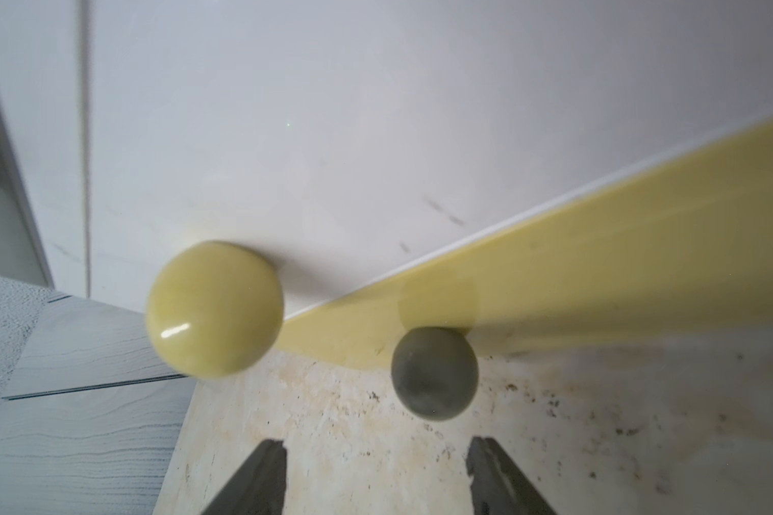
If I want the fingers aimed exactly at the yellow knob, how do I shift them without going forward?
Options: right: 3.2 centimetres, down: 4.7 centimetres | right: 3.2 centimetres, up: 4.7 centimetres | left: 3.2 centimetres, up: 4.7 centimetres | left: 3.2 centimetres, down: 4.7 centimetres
left: 3.2 centimetres, up: 4.7 centimetres

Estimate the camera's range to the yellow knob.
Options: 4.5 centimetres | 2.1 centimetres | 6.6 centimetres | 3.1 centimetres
6.6 centimetres

